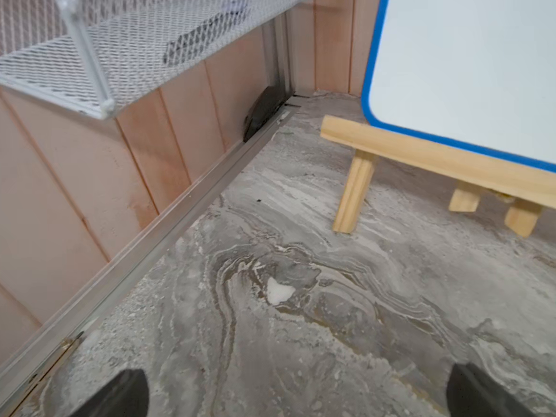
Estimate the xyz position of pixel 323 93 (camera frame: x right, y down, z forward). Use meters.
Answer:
(0.062, -0.146, 0.427)

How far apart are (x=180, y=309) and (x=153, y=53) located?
0.497ft

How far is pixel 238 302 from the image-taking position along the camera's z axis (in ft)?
0.734

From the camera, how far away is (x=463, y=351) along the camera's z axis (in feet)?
0.596

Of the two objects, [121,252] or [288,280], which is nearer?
[288,280]

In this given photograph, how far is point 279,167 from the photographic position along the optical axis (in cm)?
32.4

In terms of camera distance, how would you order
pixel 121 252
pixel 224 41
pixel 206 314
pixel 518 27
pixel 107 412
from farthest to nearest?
1. pixel 121 252
2. pixel 206 314
3. pixel 224 41
4. pixel 518 27
5. pixel 107 412

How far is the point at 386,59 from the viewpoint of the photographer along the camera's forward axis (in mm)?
189

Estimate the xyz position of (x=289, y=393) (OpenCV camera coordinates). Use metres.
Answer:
(0.007, 0.095, 0.180)

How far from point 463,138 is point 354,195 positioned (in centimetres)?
8.2

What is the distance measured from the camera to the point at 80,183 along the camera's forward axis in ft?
0.918

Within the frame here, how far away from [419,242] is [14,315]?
0.315m

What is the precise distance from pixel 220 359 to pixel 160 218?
20.2 centimetres

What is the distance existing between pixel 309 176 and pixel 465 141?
0.155 m

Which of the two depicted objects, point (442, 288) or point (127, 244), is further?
point (127, 244)

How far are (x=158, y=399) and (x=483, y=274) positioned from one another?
0.714 ft

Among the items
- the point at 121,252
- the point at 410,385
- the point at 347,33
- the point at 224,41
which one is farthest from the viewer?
the point at 347,33

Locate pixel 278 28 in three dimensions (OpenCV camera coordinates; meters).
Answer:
(0.002, -0.233, 0.436)

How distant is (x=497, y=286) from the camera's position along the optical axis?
0.205 m

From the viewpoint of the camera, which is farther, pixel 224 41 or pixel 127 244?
pixel 127 244

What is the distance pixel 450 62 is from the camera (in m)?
0.169

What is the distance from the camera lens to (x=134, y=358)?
0.674 feet

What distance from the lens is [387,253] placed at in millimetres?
235
